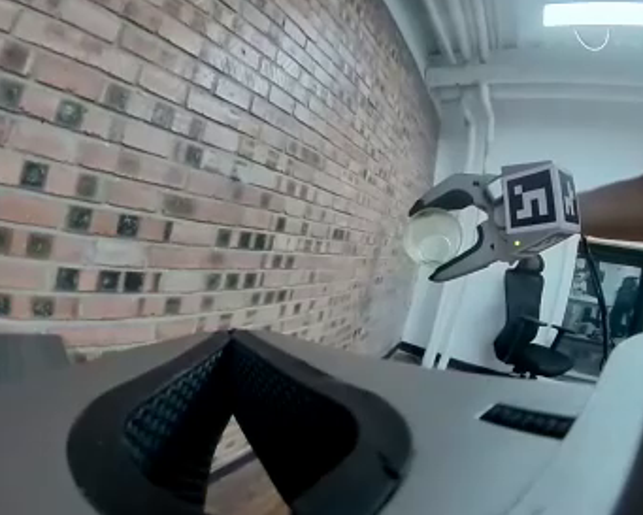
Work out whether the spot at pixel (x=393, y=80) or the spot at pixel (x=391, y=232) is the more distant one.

When the spot at pixel (x=393, y=80) and the spot at pixel (x=391, y=232) are compared by camera distance, the farther is the spot at pixel (x=391, y=232).

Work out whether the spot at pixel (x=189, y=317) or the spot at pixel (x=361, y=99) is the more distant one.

When the spot at pixel (x=189, y=317) and the spot at pixel (x=361, y=99) are compared by camera distance, the farther is the spot at pixel (x=361, y=99).

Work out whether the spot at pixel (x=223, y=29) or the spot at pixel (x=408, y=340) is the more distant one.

When the spot at pixel (x=223, y=29) and the spot at pixel (x=408, y=340) are compared by camera distance, the farther is the spot at pixel (x=408, y=340).

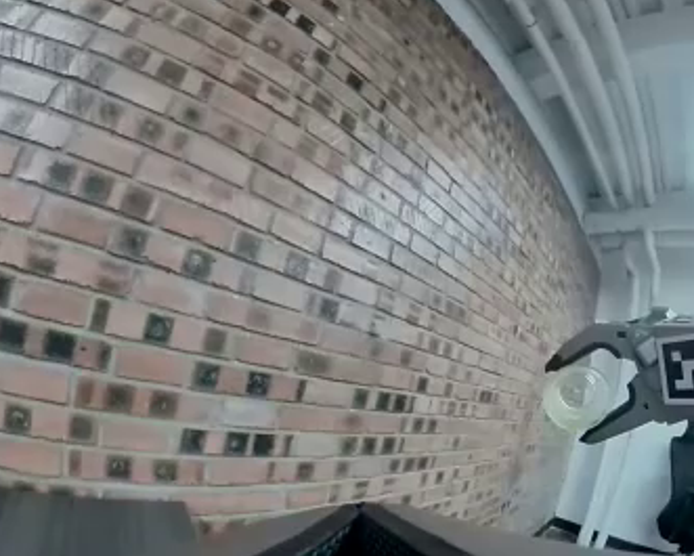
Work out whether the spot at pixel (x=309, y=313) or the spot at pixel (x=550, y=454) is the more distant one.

When the spot at pixel (x=309, y=313) and the spot at pixel (x=550, y=454) are compared by camera distance, the farther is the spot at pixel (x=550, y=454).

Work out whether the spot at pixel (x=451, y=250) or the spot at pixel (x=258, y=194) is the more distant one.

When the spot at pixel (x=451, y=250) and the spot at pixel (x=258, y=194) are compared by camera distance, the farther is the spot at pixel (x=451, y=250).

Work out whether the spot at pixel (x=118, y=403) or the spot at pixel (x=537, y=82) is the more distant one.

When the spot at pixel (x=118, y=403) and the spot at pixel (x=537, y=82) are compared by camera distance, the farther is the spot at pixel (x=537, y=82).

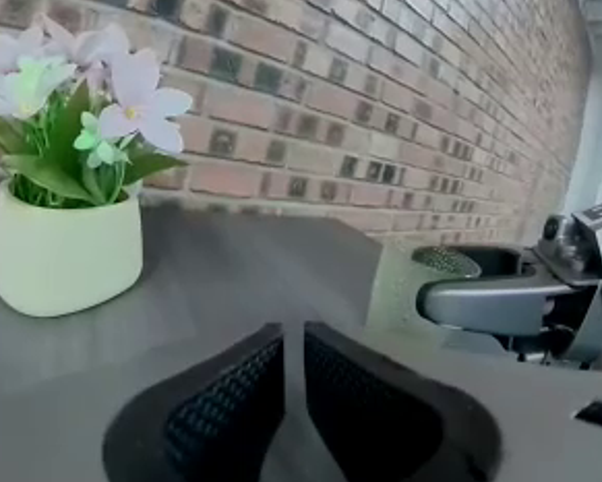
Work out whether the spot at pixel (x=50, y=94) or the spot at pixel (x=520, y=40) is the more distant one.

When the spot at pixel (x=50, y=94) and the spot at pixel (x=520, y=40) are compared by camera distance, the farther is the spot at pixel (x=520, y=40).

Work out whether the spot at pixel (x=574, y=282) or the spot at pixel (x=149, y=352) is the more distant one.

When the spot at pixel (x=574, y=282) and the spot at pixel (x=149, y=352) are compared by camera distance, the farther is the spot at pixel (x=149, y=352).

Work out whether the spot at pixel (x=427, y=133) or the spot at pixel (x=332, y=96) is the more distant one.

When the spot at pixel (x=427, y=133) and the spot at pixel (x=332, y=96) are compared by camera distance, the farther is the spot at pixel (x=427, y=133).

